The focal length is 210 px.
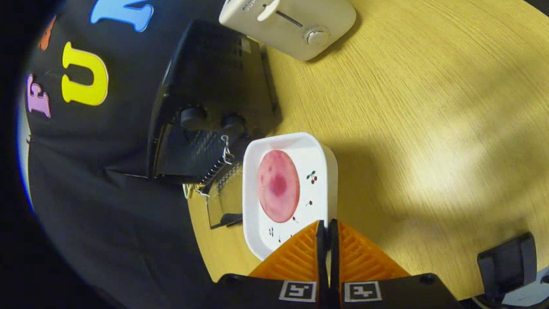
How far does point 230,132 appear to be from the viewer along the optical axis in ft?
1.059

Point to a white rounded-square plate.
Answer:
[322, 172]

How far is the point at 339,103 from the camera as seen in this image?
0.858 feet

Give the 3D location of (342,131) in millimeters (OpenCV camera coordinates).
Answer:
(83, -32, 247)

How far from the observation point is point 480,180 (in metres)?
0.112

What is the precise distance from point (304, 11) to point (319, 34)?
45 millimetres

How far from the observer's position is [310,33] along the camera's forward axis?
9.31 inches

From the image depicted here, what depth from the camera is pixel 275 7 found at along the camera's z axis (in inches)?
7.41

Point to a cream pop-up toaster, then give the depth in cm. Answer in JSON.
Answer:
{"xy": [288, 16], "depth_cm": 20.8}

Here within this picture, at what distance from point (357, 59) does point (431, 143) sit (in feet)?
0.567

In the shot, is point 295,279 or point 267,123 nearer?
point 295,279

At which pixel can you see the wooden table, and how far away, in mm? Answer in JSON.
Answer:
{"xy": [465, 94], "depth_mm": 129}

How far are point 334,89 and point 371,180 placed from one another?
156 millimetres

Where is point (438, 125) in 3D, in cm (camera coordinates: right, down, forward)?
(15.1, -3.0, 15.2)

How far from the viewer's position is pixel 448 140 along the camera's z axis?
142mm

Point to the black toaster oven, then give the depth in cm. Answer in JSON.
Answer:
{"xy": [206, 100], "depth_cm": 26.8}

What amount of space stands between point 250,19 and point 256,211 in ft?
0.882

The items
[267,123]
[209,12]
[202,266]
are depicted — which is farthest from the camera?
[202,266]

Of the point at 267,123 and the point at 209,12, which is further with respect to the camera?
the point at 209,12

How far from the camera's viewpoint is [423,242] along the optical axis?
5.74 inches

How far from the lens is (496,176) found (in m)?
0.098
